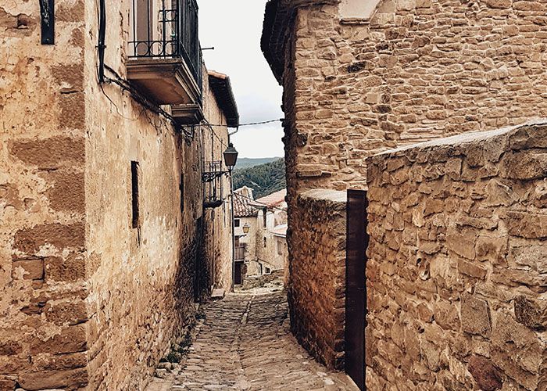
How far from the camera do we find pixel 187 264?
9.77m

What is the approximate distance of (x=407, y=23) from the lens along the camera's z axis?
288 inches

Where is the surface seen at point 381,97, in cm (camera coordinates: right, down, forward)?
(155, -140, 735)

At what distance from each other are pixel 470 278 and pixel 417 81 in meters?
5.46

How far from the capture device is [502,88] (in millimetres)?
7297

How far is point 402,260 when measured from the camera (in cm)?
330

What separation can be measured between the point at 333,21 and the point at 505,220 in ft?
19.2

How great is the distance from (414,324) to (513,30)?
226 inches

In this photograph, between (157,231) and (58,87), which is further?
(157,231)

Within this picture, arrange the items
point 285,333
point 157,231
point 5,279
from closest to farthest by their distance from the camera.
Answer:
point 5,279, point 157,231, point 285,333

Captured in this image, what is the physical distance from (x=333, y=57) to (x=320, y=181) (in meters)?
1.77

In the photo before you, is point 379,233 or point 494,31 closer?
point 379,233

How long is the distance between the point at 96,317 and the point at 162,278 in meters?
3.13

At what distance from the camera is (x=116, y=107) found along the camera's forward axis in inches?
184

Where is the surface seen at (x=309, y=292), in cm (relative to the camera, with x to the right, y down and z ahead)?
(47, 130, 687)

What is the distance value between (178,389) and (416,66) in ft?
17.4

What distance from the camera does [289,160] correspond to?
884 centimetres

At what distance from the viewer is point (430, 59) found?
23.9 feet

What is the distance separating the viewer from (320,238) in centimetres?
611

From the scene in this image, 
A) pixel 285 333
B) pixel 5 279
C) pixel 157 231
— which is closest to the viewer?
pixel 5 279

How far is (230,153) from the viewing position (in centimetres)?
1227

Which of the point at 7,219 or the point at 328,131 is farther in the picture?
the point at 328,131

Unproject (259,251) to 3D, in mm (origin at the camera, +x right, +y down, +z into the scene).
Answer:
(-984, 3803, 35031)
